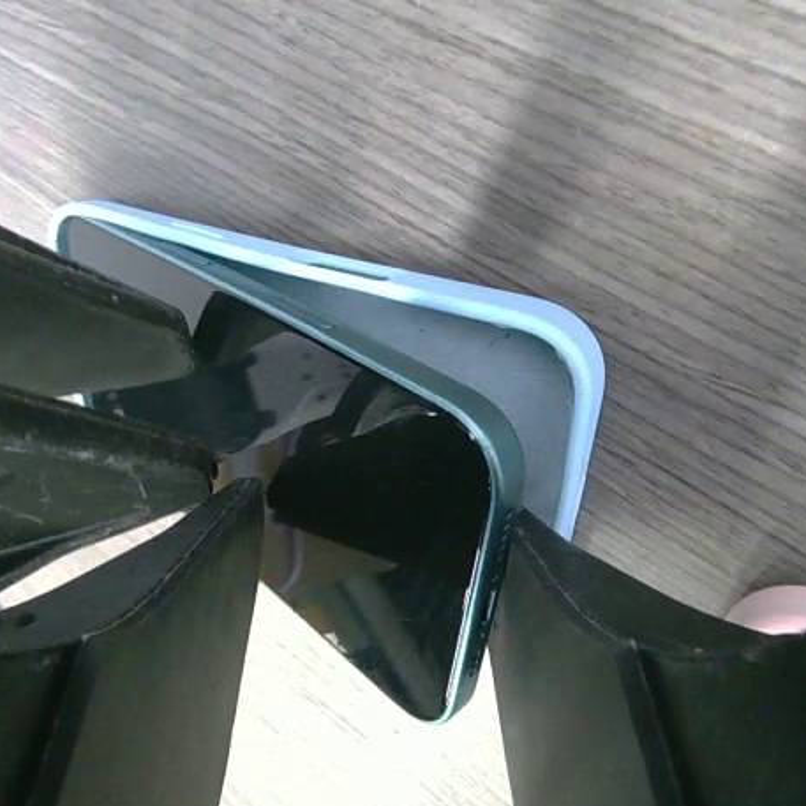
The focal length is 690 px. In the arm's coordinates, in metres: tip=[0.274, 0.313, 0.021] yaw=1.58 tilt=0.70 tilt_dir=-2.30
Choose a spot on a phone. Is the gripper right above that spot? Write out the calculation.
Phone: pixel (387, 466)
Spot straight below the gripper: (367, 505)
Offset right in the image: about 0.011 m
Offset up in the image: about 0.017 m
Image right, in the arm's axes = (cos(yaw), sin(yaw)) = (cos(1.58), sin(1.58)) = (-0.009, 1.000)
Image up, in the arm's axes = (-sin(yaw), cos(yaw)) = (-1.000, -0.009)
Move = offset right * image right + offset up * image up = 0.011 * (-0.009, 1.000) + 0.017 * (-1.000, -0.009) = (-0.017, 0.011) m
Goal = tip + move = (0.274, 0.313) + (-0.017, 0.011) = (0.257, 0.324) m
Distance to move = sqrt((-0.017)^2 + 0.011^2) = 0.02025 m
Lined up (within 0.02 m)? 0.02025 >= 0.02, so no
